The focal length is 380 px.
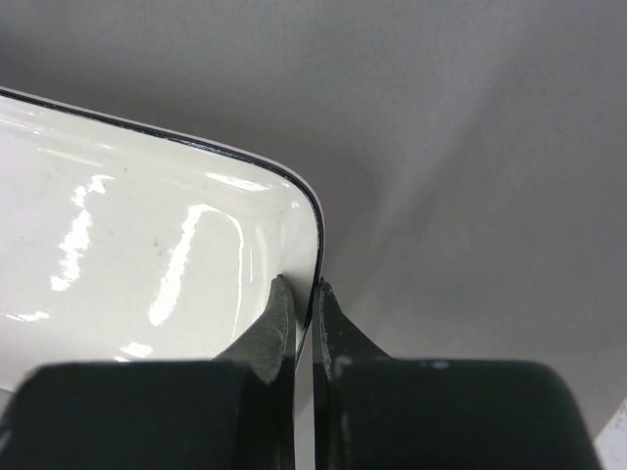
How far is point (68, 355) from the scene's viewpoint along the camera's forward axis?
20.4 centimetres

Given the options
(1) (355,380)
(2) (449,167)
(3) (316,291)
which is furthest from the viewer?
(2) (449,167)

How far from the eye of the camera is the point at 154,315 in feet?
0.61

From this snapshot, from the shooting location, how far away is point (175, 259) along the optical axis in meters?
0.18

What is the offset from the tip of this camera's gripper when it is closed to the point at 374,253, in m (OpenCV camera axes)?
(0.030, -0.013, 0.022)

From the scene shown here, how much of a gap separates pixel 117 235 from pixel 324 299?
114mm

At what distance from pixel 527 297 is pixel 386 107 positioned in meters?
0.10

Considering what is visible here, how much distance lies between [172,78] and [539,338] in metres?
0.20

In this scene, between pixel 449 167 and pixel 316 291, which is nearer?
pixel 316 291

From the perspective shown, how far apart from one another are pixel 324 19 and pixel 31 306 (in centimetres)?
20.2

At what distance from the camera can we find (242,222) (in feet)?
0.53

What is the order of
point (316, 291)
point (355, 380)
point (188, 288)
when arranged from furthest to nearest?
point (188, 288), point (316, 291), point (355, 380)

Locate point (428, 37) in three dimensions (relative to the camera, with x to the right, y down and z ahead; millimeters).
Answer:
(45, -76, 145)

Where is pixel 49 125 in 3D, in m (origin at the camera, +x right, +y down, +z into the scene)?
(-0.116, -0.049, 0.167)

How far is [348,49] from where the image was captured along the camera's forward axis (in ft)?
0.49

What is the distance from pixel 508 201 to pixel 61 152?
0.643 ft

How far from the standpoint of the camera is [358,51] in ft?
0.49

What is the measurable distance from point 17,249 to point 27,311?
0.116 ft

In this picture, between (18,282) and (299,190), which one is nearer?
(299,190)

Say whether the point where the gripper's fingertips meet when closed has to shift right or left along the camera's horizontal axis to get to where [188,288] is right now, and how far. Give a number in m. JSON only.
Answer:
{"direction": "left", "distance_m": 0.056}

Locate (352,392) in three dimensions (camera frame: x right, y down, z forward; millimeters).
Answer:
(3, 13, 32)

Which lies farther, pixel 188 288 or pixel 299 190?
pixel 188 288

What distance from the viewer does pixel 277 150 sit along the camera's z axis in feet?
0.54

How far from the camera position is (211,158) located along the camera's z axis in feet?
0.50

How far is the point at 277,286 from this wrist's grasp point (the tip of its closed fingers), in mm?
20

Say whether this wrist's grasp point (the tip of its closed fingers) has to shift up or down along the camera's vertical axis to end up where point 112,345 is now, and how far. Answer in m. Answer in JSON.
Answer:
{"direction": "down", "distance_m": 0.036}

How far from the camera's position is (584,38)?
0.456 ft
